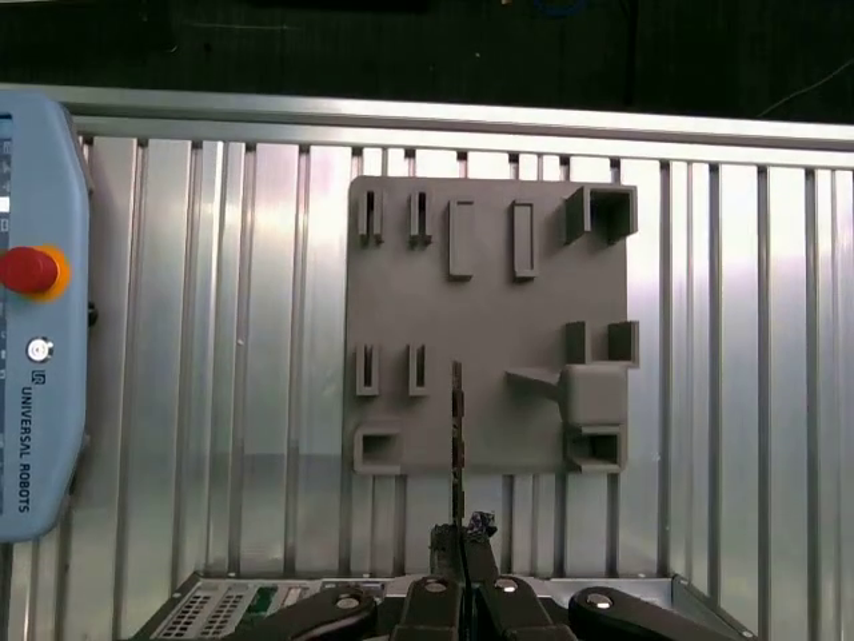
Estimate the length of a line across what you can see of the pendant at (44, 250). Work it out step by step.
Physical size ≈ 28.4 cm
Opposite edges: (44, 96), (44, 533)
Size in the image = 533 - 96 = 437 px
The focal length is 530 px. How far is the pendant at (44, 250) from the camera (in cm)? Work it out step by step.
Depth = focal length * physical size / size in the image = 530 * 28.4 / 437 = 34.4 cm
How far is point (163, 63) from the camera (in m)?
1.193
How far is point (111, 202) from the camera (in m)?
0.383
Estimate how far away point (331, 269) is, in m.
0.390
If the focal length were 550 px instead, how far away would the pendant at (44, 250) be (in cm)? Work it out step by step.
Depth = focal length * physical size / size in the image = 550 * 28.4 / 437 = 35.7 cm
